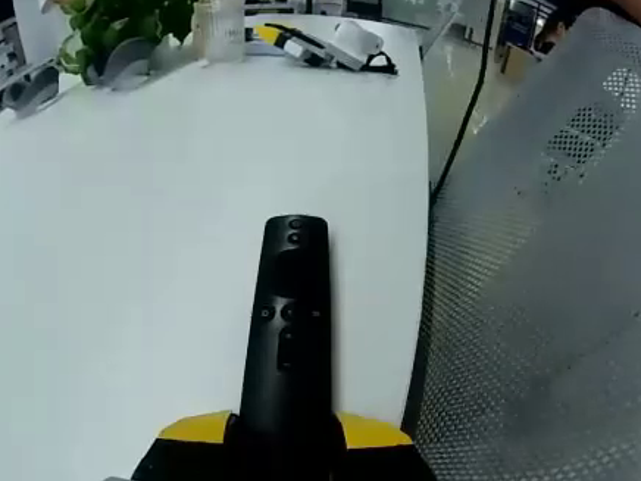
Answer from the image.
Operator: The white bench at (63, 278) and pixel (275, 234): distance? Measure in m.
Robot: 0.151
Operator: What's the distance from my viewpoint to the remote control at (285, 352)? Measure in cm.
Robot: 11.2
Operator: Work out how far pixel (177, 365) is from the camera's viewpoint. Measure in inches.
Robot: 5.1
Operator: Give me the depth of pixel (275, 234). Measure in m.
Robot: 0.150
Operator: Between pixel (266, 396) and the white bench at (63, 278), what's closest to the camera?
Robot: pixel (266, 396)
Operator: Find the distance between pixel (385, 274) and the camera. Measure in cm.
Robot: 17.2
